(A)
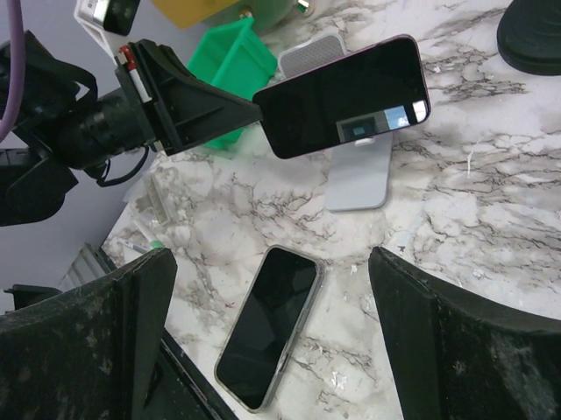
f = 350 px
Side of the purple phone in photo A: right.
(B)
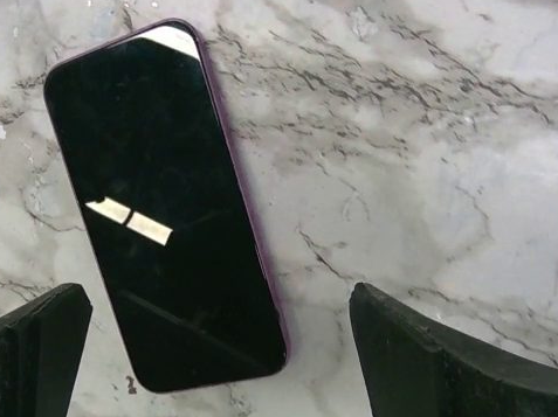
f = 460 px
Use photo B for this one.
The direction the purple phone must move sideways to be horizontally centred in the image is right.
